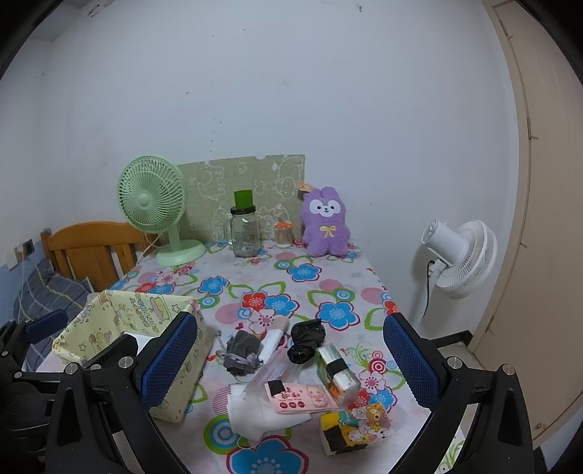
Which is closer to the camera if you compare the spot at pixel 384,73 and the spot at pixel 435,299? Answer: spot at pixel 384,73
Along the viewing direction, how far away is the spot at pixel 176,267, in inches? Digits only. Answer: 23
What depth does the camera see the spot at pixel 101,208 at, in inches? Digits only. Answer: 28
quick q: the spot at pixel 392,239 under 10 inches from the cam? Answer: no
